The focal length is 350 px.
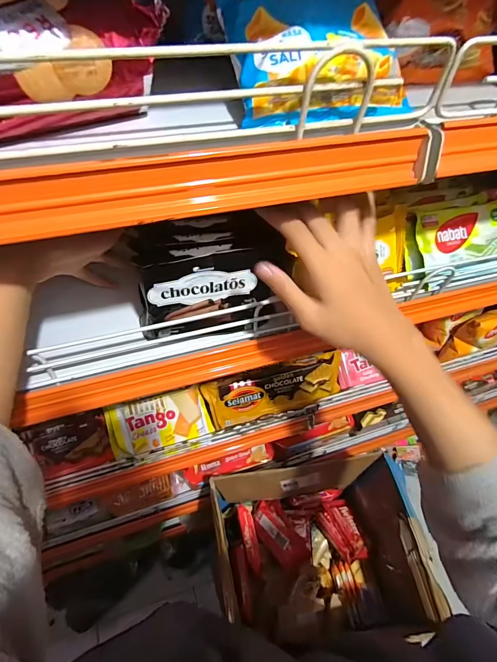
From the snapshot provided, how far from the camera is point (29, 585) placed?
0.205 meters

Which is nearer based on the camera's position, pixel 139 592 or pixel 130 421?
pixel 130 421

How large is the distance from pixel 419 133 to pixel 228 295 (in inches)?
7.92

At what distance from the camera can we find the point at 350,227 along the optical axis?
27.9 cm

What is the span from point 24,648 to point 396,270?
43.1 cm

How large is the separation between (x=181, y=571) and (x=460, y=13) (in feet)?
4.288

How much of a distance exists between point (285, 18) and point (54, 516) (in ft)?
2.690

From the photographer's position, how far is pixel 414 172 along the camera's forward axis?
254 millimetres

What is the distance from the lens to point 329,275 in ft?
0.879

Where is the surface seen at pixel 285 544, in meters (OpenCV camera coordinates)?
(0.073, 0.426, 0.695)

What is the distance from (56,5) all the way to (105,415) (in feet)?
1.496

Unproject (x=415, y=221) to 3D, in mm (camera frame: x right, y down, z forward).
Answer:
(198, -130, 414)

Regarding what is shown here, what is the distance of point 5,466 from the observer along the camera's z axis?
0.217 m

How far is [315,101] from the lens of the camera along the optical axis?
222mm

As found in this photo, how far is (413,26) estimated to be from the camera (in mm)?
270

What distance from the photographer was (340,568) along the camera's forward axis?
31.77 inches

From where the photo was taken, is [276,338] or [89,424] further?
[89,424]

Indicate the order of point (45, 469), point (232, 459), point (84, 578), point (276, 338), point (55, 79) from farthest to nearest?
1. point (84, 578)
2. point (232, 459)
3. point (45, 469)
4. point (276, 338)
5. point (55, 79)

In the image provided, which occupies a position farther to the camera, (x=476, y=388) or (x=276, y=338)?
(x=476, y=388)

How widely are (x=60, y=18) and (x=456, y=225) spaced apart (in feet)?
1.402

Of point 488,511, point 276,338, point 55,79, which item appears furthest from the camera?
point 276,338

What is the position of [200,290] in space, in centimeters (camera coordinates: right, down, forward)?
(-4.6, -3.9, 33.3)

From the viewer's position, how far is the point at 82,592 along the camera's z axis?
976 millimetres
